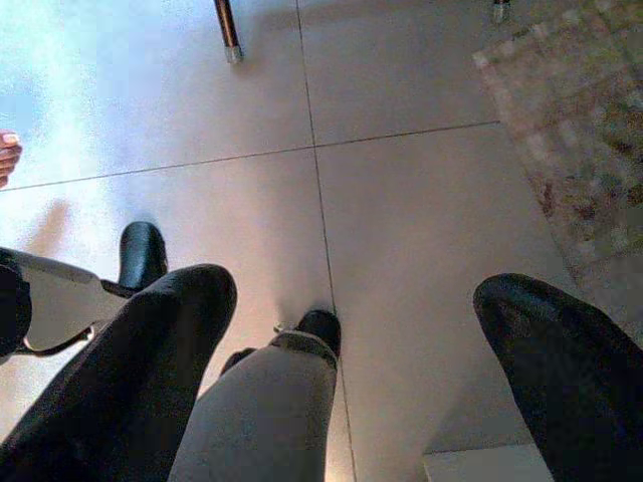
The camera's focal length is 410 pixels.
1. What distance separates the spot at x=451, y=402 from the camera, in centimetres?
60.0 cm
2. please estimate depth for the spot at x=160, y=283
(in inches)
3.2 in
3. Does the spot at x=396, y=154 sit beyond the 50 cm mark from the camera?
yes
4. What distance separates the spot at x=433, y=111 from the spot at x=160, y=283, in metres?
0.619 m
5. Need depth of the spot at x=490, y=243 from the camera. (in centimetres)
61.8 cm
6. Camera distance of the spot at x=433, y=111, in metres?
0.629 m
